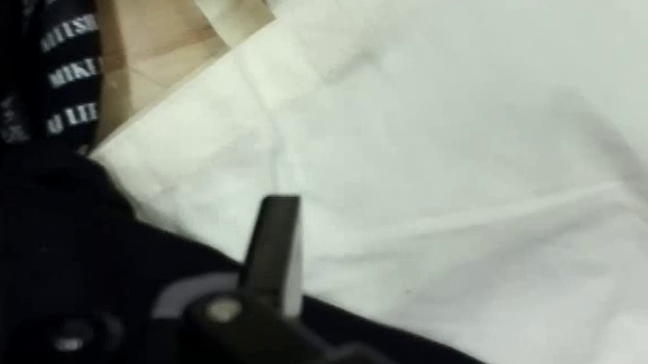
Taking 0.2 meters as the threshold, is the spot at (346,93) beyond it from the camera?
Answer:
yes
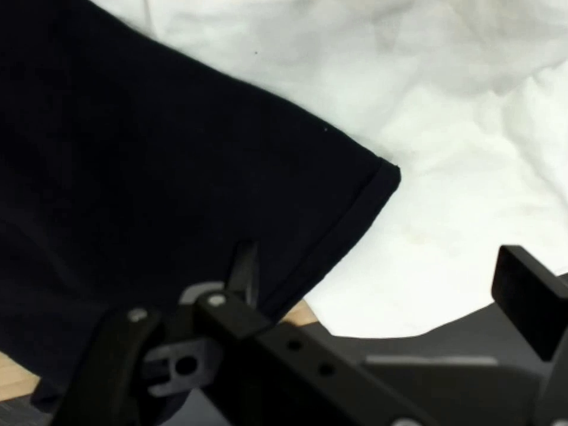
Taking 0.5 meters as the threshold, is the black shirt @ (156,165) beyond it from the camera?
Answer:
no
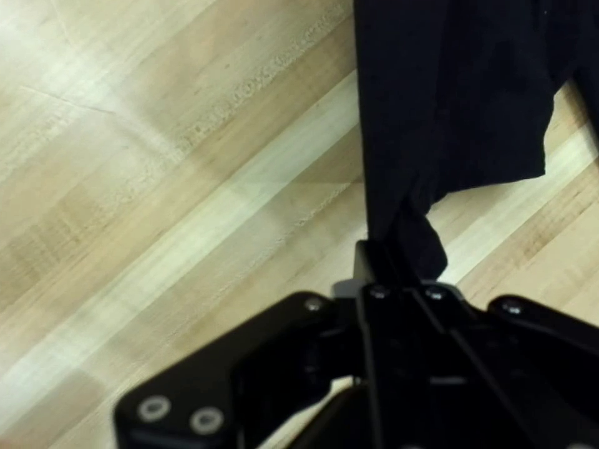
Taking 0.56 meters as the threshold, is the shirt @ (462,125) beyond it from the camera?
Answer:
no
